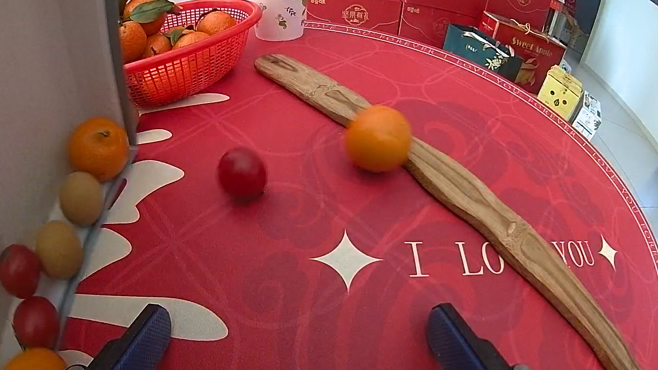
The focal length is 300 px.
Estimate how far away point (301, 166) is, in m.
0.162
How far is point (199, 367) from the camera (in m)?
0.102
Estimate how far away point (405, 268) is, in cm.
12.7
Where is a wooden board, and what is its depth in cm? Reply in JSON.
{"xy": [468, 190], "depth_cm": 14.2}
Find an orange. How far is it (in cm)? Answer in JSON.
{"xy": [377, 138], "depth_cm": 13.2}
